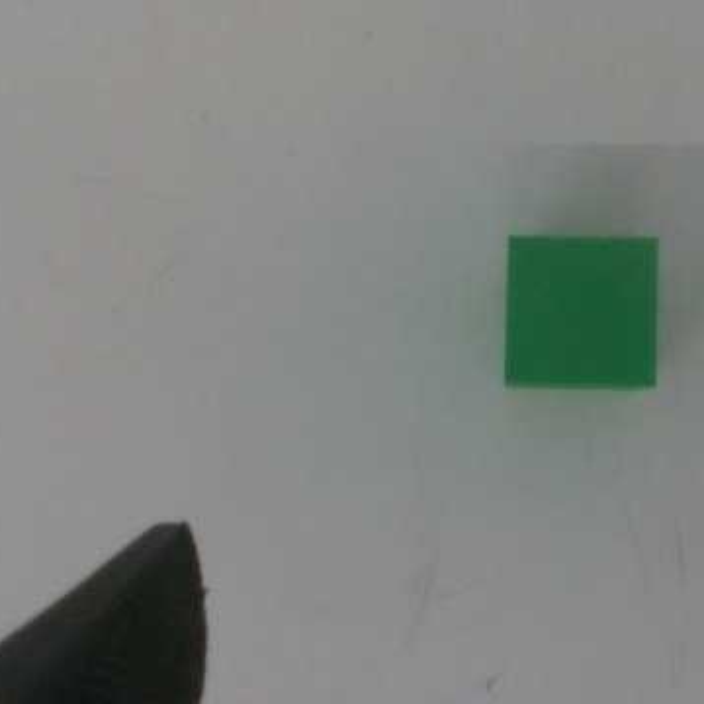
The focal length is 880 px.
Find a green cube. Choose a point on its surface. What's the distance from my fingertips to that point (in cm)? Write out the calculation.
Where the fingertips would meet: at (493, 568), depth ≈ 11.9 cm
Green cube: at (583, 309), depth ≈ 28.4 cm
Forward = object depth - fingertip depth = 28.4 - 11.9 = 16.5 cm
Right of the fingertips ≈ 3.4 cm
Down from the fingertips ≈ -4.3 cm
Straight-line distance = √(forward² + right² + down²) = √(16.5² + 3.4² + (-4.3)²) = 17.4 cm
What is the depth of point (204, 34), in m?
0.351
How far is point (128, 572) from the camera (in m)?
0.099
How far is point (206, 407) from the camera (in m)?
0.340
